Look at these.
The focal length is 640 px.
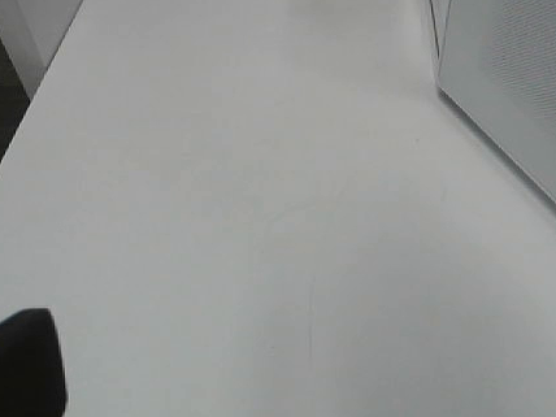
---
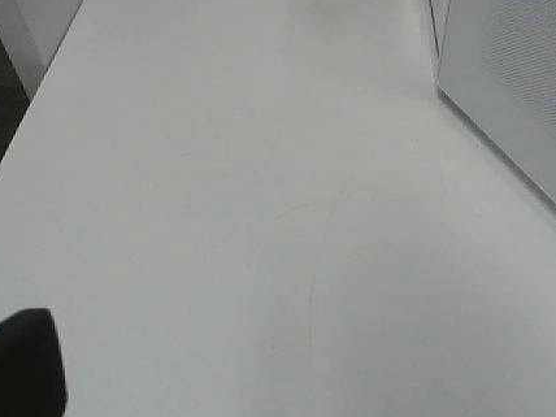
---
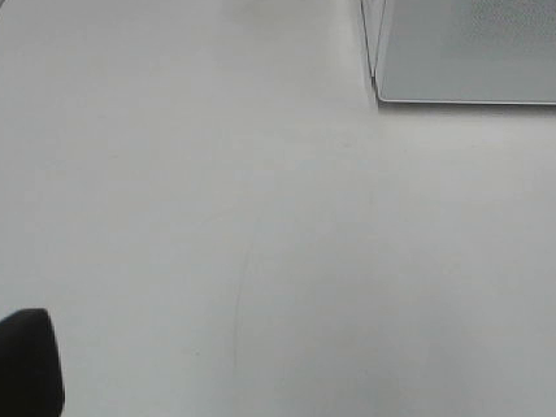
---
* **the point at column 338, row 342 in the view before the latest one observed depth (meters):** 0.39
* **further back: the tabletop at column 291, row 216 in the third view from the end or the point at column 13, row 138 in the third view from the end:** point at column 13, row 138 in the third view from the end
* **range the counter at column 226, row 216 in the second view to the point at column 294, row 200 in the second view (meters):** 0.05
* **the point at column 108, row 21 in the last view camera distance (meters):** 0.61
